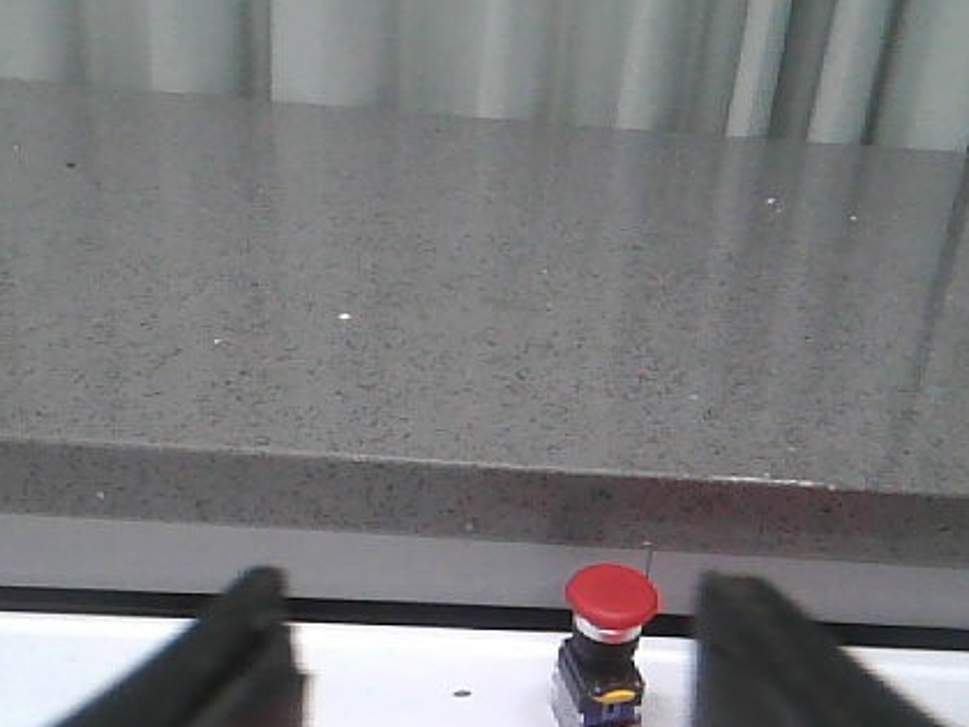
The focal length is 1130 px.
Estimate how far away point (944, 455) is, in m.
0.555
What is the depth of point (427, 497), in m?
0.521
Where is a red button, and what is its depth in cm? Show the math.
Pixel: (614, 596)
Endpoints: (566, 596), (658, 596)
Apparent size = 658 - 566 = 92 px
Actual size: about 3.8 cm
Distance = focal length * actual size / apparent size = 1130 * 3.8 / 92 = 46.7 cm
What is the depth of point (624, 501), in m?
0.522
